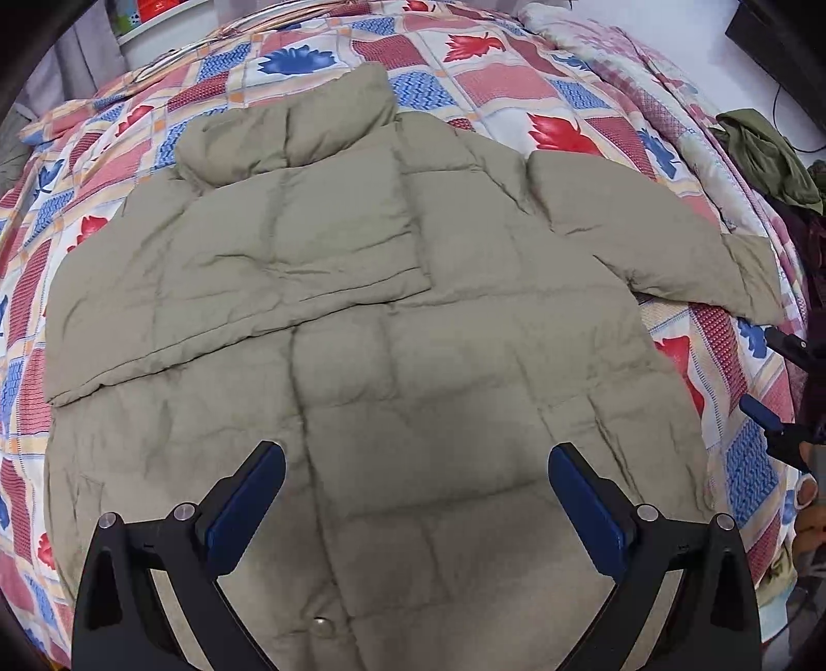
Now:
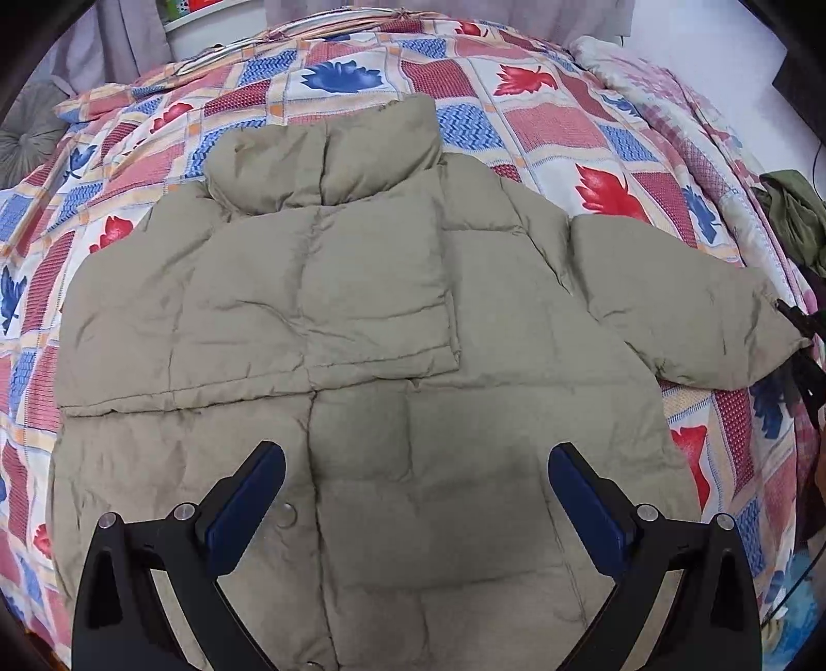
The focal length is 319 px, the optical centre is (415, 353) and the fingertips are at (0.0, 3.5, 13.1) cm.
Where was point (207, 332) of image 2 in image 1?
[189, 290]
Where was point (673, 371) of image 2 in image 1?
[645, 281]
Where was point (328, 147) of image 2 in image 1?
[289, 116]
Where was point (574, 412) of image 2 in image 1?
[551, 318]
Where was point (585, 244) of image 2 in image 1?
[542, 172]
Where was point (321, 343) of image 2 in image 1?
[298, 281]
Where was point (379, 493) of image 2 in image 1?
[368, 413]
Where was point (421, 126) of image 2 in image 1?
[374, 87]
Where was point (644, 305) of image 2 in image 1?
[608, 224]
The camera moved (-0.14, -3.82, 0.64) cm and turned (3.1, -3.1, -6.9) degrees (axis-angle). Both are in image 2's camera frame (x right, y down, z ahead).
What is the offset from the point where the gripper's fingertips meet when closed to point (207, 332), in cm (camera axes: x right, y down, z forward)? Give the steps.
In image 1: (189, 290)
Lens distortion: too large to triangulate
Estimated depth ≈ 18.1 cm
Right of the camera ≈ -14.0 cm
Down from the camera ≈ -1.4 cm
From the fingertips = (right, down, depth) - fingertips = (-14.0, -1.4, 18.1) - (0.0, 3.5, 13.1) = (-14.0, -4.9, 5.0) cm
Would the fingertips close on that exact spot? no
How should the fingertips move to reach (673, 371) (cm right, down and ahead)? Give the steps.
In image 1: (645, 281)
Lens distortion: too large to triangulate
Estimated depth ≈ 19.0 cm
Right of the camera ≈ 20.2 cm
Down from the camera ≈ 1.4 cm
From the fingertips = (right, down, depth) - fingertips = (20.2, 1.4, 19.0) - (0.0, 3.5, 13.1) = (20.2, -2.1, 5.9) cm
Would the fingertips close on that exact spot? no
